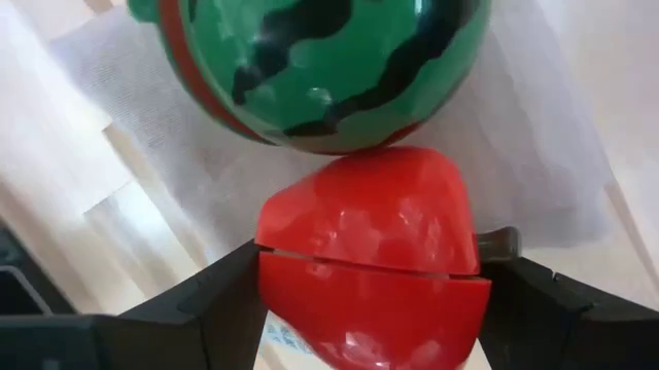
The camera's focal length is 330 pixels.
Input: How far is the surface at (544, 276) from where the picture was taken? Report lengths in millimeters.
Output: about 72 mm
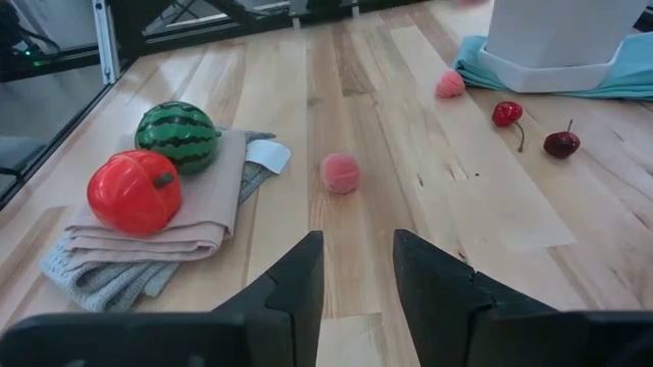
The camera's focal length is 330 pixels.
Input: How far is the surface at (605, 308) from where the picture was taken? Report lengths in millimeters.
Output: about 179 mm
